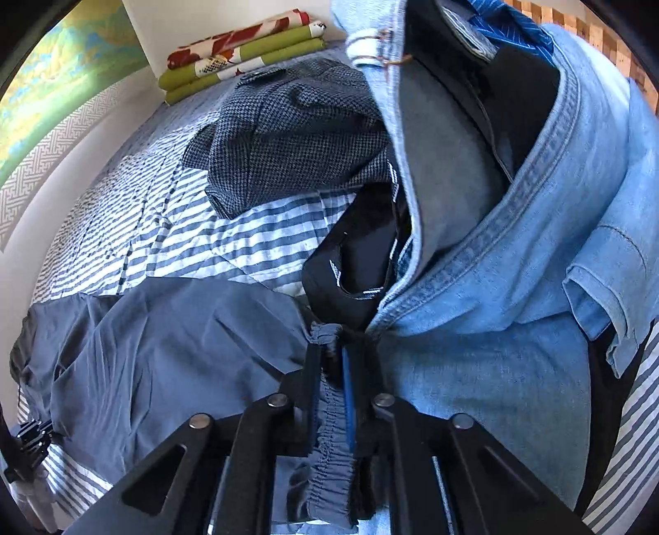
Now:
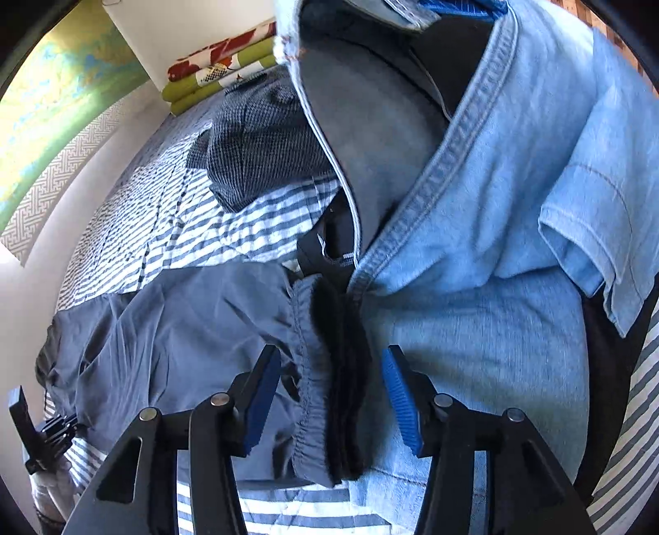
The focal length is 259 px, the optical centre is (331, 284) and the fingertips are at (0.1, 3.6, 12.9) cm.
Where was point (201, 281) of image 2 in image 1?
[191, 295]
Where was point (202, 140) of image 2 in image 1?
[203, 136]
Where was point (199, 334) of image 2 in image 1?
[189, 355]
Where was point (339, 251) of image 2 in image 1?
[356, 284]
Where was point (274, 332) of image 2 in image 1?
[279, 365]
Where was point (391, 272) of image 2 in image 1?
[418, 316]
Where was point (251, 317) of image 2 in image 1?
[250, 344]
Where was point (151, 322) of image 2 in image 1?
[133, 333]
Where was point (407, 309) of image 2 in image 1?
[427, 350]
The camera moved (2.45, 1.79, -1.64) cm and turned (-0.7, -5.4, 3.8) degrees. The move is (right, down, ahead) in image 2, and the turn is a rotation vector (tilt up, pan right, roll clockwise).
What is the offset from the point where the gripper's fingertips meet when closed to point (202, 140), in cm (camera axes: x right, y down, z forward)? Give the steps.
In image 1: (203, 136)
Lens distortion: too large to triangulate
Depth by eye ≈ 19.2 cm
Right of the camera ≈ -12.0 cm
Down from the camera ≈ -13.4 cm
Offset = (right, down, depth) − fingertips = (-12.0, -13.4, 19.2) − (0.1, 3.6, 12.9) = (-12.1, -17.0, 6.3) cm
Between the fingers? no
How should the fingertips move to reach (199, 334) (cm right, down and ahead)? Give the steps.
In image 1: (189, 355)
Lens distortion: too large to triangulate
Depth by eye ≈ 21.0 cm
Right of the camera ≈ -11.9 cm
Down from the camera ≈ 4.6 cm
Offset = (right, down, depth) − fingertips = (-11.9, 4.6, 21.0) − (0.1, 3.6, 12.9) = (-12.0, 1.0, 8.1) cm
Between the fingers? no
